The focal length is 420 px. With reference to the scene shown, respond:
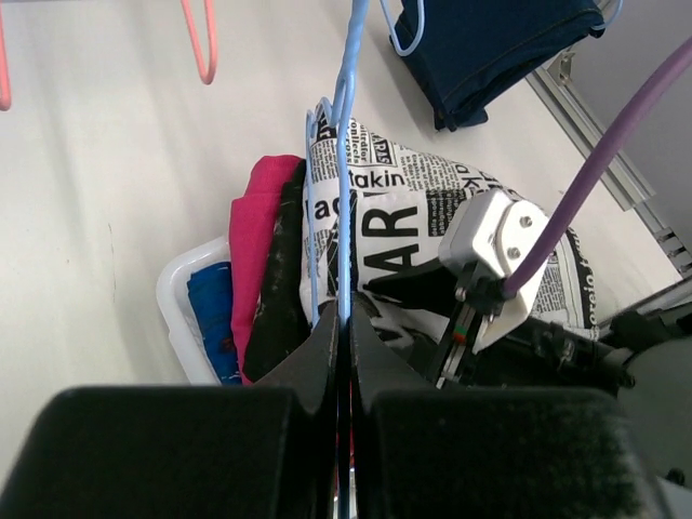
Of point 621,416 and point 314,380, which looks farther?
point 314,380

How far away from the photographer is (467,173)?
16.26 inches

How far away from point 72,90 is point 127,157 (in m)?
0.123

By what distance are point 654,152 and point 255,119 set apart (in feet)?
2.331

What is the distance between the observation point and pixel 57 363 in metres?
0.405

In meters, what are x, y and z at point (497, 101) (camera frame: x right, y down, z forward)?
(0.259, -0.283, 0.735)

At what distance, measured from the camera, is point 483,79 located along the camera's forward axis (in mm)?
514

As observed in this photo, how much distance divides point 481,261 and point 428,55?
49.1 cm

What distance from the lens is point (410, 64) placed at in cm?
69.6

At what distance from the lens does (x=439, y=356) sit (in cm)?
21.5

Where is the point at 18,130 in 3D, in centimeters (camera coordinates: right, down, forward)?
(-39.0, -15.6, 49.3)

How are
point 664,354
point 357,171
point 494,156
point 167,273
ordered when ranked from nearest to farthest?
1. point 664,354
2. point 357,171
3. point 167,273
4. point 494,156

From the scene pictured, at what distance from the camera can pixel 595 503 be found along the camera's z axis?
2.9 centimetres

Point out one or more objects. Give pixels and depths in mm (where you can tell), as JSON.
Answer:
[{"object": "blue hanger", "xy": [344, 162]}, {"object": "blue trousers", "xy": [211, 314], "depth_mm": 399}, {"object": "black trousers", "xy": [279, 281], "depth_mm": 362}, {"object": "pink trousers", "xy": [257, 216], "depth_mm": 387}]

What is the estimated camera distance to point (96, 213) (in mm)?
475

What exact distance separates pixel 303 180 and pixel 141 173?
0.246 m

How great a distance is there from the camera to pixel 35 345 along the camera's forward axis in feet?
1.335

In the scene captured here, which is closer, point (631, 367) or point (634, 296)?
point (631, 367)
